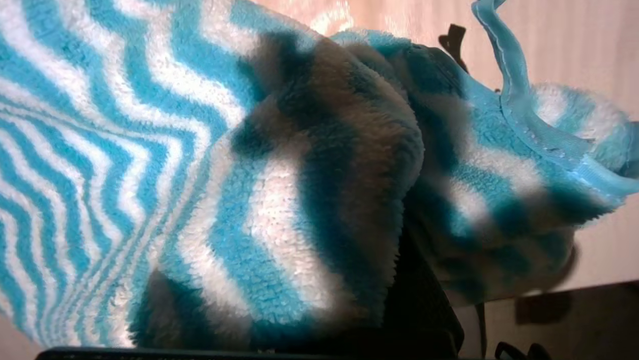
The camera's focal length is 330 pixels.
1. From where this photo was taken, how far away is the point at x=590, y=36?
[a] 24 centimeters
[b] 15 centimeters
b
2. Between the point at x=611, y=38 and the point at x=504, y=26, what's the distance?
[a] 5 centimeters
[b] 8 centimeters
a
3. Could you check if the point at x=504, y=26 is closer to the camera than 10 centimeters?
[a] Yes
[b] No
b
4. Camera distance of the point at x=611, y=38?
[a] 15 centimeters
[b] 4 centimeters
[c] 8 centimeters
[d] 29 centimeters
a
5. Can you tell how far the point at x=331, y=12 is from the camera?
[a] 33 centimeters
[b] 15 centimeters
b
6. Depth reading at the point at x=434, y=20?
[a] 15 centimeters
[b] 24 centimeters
a
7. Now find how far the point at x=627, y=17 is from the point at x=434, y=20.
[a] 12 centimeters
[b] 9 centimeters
b
